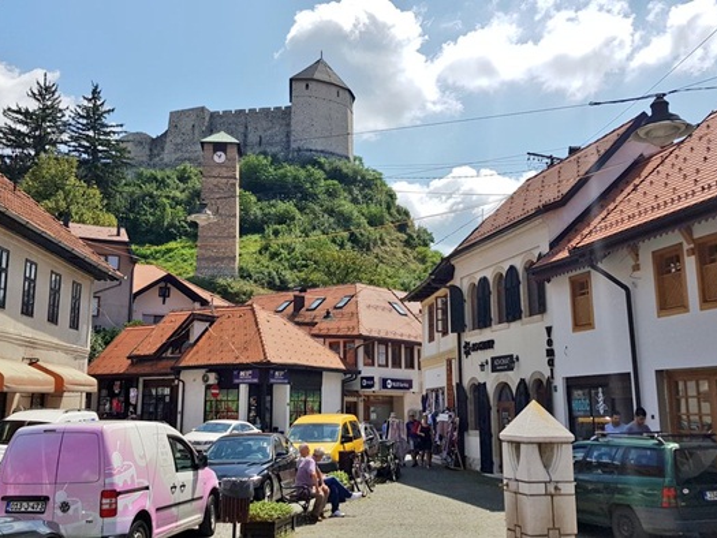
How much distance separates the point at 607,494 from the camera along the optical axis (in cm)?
1040

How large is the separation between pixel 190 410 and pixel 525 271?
2016 centimetres

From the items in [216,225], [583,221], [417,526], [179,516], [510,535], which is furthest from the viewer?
[216,225]

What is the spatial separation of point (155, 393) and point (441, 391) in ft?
55.0

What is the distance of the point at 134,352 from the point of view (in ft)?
121

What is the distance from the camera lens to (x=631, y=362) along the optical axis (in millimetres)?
14247

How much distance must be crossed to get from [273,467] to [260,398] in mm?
18353

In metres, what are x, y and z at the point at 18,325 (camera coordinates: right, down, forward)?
(-9.57, 1.59, 19.08)

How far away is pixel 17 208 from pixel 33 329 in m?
3.61

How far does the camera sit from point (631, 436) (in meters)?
10.5

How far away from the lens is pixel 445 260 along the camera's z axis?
2407 cm

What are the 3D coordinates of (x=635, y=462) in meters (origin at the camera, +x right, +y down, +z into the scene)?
(4.00, 2.79, 10.03)

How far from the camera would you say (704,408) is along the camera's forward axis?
1274cm

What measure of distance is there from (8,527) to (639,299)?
39.5 ft

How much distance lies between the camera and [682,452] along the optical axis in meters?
9.58

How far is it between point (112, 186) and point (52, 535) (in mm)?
76765

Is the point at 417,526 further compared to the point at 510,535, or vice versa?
the point at 417,526

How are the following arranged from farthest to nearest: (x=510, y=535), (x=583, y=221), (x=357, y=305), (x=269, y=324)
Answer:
(x=357, y=305) → (x=269, y=324) → (x=583, y=221) → (x=510, y=535)

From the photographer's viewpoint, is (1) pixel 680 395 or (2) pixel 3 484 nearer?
(2) pixel 3 484

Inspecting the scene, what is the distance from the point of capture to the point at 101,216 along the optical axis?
201 ft

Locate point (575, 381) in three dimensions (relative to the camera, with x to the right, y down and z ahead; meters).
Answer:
(5.13, 2.67, 16.38)

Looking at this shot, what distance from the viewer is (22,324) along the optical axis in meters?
19.4

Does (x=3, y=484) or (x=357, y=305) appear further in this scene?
(x=357, y=305)
